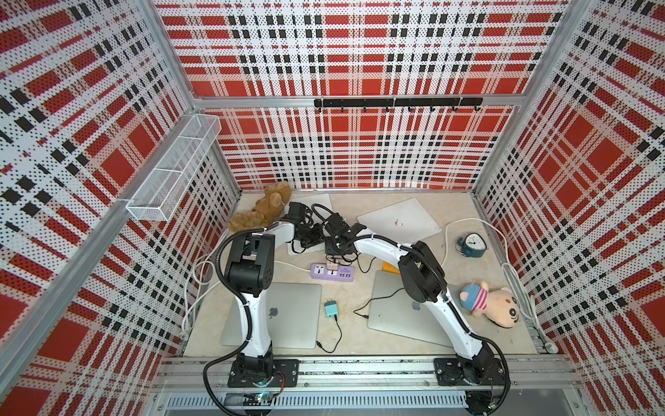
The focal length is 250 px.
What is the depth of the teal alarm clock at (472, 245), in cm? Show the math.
True size ~ 10.1 cm
Endpoints: (461, 251), (483, 239)
Size in pixels = sqrt((483 - 461)**2 + (251 - 239)**2) = 25 px
Depth = focal length * true size / size in pixels = 250 * 10.1 / 25 = 101.0 cm
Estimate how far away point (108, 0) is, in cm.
61.1
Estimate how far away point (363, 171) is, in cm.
121.8
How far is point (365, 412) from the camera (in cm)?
70.0
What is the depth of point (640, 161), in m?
0.58
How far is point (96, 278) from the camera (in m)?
0.58
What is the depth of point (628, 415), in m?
0.61
